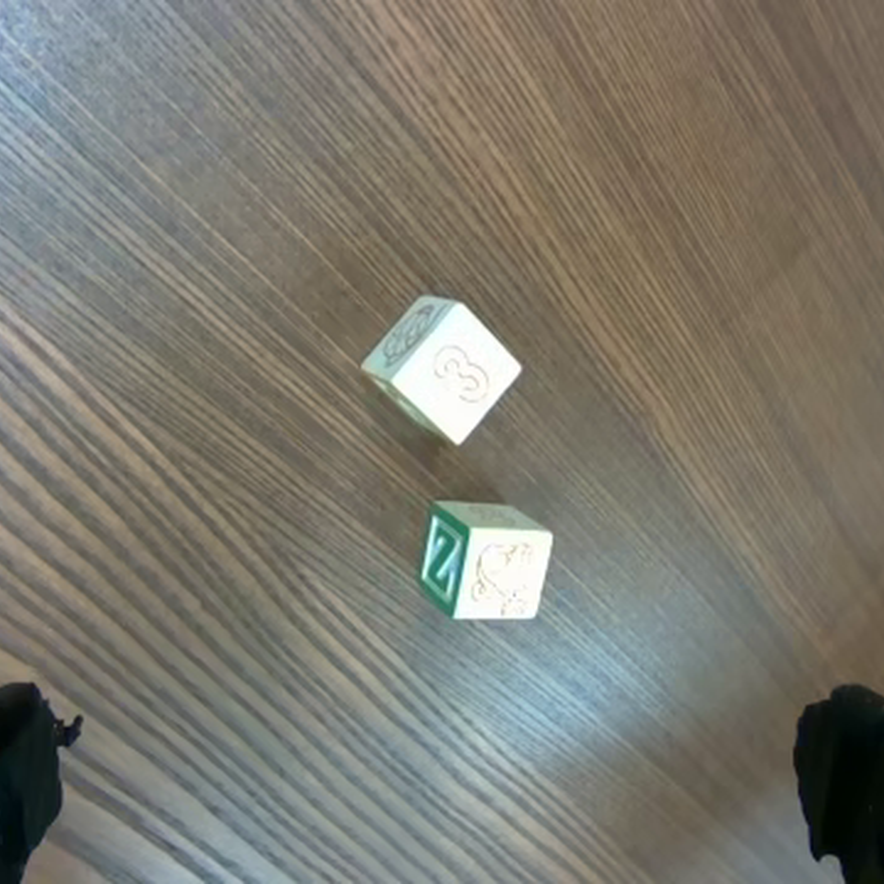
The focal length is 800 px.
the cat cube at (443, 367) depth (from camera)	0.224 m
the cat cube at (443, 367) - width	0.036 m
